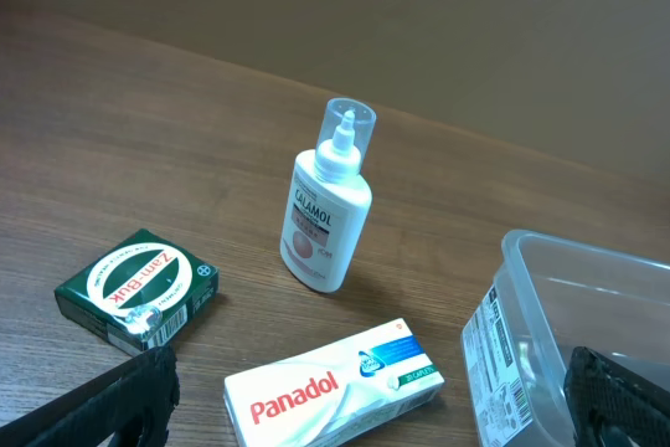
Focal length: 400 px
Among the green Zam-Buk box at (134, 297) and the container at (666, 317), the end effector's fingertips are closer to the green Zam-Buk box.
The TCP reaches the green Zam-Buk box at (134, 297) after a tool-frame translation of 139 millimeters left, 67 millimeters down and 117 millimeters forward.
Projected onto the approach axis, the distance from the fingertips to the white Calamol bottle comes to 160 millimeters.
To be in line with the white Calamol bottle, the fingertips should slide 28 millimeters left.
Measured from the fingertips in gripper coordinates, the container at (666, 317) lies 215 millimeters right, 120 millimeters down and 165 millimeters forward.
